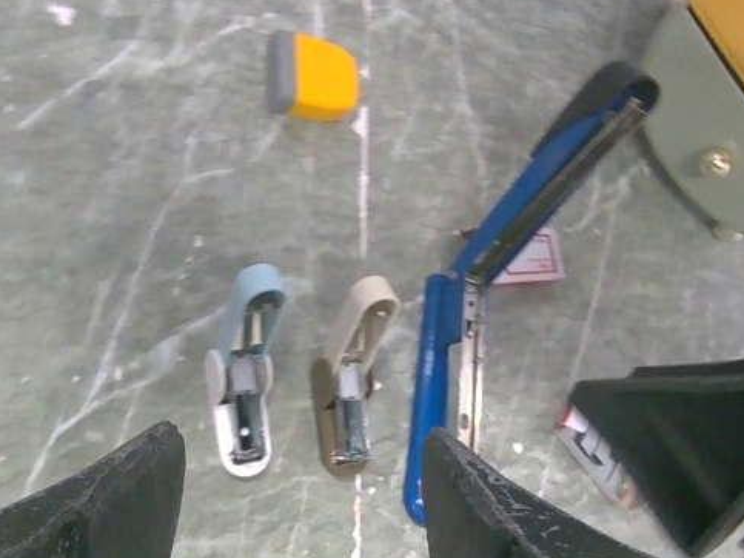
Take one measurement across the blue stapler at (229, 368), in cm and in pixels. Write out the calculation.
Physical size: about 3.4 cm
Edges: (206, 366), (273, 372)
Apparent size = sqrt((273 - 206)^2 + (372 - 366)^2) = 67 px
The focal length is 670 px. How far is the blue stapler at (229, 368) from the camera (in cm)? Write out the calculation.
Depth = focal length * physical size / apparent size = 670 * 3.4 / 67 = 34.0 cm
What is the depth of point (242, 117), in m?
0.379
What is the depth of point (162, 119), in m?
0.358
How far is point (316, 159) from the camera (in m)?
0.397
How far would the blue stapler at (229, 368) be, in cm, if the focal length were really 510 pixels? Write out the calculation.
Depth = focal length * physical size / apparent size = 510 * 3.4 / 67 = 25.9 cm
